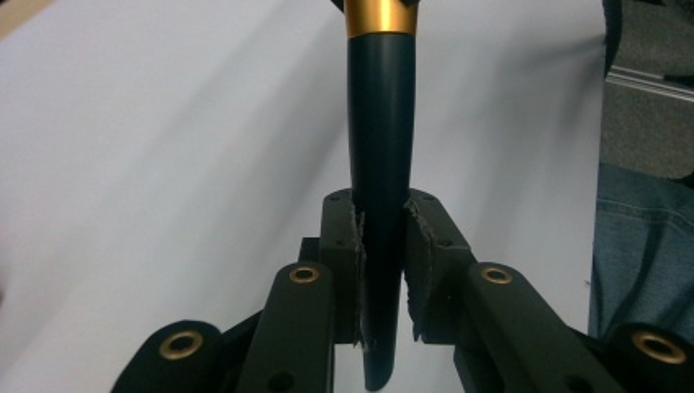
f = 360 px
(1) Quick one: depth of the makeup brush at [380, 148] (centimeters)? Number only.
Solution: 9.0
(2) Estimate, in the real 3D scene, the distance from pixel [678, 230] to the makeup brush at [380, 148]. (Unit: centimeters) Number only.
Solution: 31.9
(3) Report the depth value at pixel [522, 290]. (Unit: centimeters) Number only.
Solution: 6.8
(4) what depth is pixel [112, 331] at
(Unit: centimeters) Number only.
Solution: 18.9
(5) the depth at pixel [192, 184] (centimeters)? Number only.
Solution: 23.5
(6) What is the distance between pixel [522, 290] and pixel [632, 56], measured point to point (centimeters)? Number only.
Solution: 163.3
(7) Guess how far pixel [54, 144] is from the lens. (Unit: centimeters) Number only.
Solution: 25.5
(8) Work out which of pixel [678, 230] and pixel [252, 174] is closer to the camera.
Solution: pixel [252, 174]
